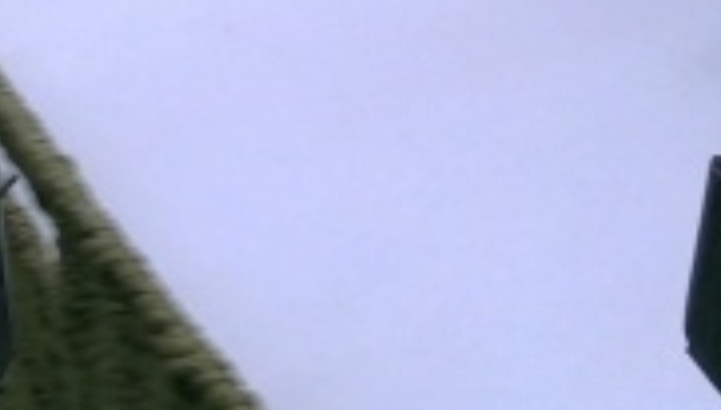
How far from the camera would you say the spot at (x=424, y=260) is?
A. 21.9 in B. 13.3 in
B
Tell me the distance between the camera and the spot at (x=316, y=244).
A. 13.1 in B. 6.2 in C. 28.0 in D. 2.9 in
A
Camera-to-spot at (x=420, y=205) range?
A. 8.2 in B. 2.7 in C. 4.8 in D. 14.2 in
D
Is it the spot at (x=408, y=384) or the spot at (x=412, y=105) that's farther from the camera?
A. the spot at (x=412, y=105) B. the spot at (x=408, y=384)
A
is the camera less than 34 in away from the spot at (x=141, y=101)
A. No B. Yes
B
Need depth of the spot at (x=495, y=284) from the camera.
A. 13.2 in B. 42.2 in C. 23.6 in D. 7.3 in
A
